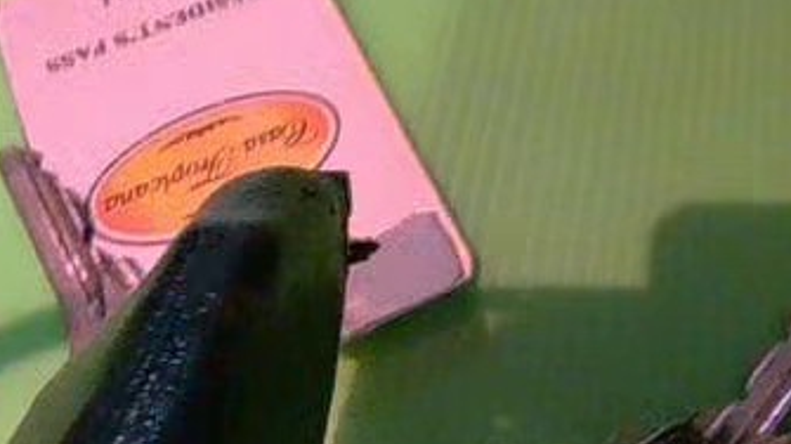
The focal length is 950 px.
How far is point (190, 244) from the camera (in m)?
0.08
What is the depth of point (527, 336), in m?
0.14
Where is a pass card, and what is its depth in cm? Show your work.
Location: (223, 157)
Endpoints: (81, 219), (368, 64)
Size in pixels = √((368 − 81)² + (219 − 64)²) = 326 px
True size ≈ 5.0 cm
Depth = focal length × true size / size in pixels = 950 × 5.0 / 326 = 14.6 cm
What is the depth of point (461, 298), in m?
0.14
